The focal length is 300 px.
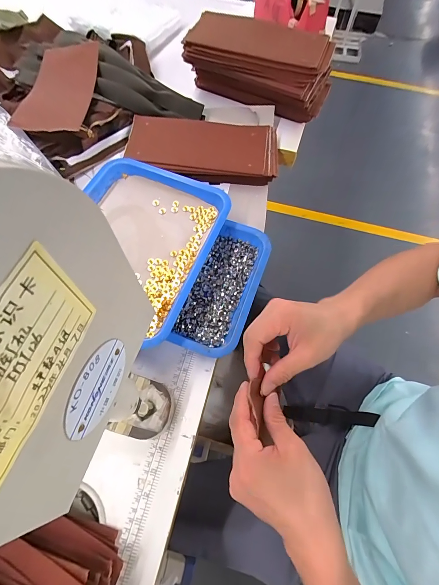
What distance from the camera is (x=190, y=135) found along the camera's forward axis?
57.1 centimetres

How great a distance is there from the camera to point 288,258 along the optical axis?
142.7cm

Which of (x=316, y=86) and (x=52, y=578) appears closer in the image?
(x=52, y=578)

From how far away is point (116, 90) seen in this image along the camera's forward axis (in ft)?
1.85

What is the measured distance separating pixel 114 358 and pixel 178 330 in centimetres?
26.3

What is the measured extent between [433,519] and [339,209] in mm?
1911

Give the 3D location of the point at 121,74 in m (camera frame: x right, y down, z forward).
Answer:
(-0.188, -0.416, 0.591)

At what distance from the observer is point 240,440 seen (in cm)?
26.3

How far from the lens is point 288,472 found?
249mm

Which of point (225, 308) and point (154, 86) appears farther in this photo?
point (154, 86)

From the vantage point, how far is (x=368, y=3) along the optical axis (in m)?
1.93

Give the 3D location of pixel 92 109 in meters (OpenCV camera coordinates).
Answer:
(-0.231, -0.333, 0.560)

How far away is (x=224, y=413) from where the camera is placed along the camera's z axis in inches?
34.05

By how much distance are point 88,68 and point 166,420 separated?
63.1cm

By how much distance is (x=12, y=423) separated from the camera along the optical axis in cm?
9.9

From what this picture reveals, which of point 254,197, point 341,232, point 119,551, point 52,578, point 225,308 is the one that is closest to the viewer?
point 52,578

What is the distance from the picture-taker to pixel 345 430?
476 millimetres

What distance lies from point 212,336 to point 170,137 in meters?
0.40

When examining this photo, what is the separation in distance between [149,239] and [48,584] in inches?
16.42

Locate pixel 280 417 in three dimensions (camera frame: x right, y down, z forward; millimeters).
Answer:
(62, 129, 297)

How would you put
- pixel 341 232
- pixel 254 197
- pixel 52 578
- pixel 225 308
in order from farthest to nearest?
pixel 341 232
pixel 254 197
pixel 225 308
pixel 52 578

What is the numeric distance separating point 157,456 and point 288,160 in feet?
1.86

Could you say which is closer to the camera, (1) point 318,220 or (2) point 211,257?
(2) point 211,257
